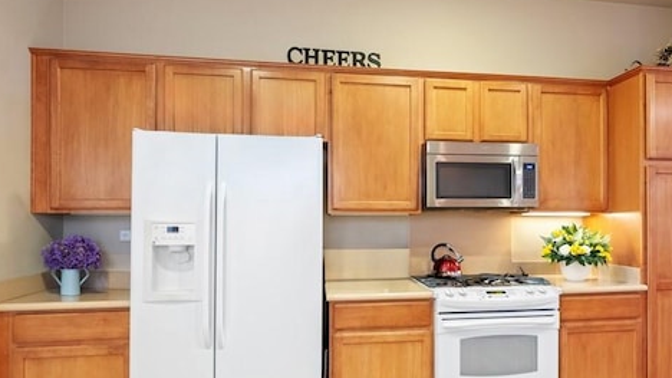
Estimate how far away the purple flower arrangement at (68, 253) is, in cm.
262.9
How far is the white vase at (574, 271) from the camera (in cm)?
324.4
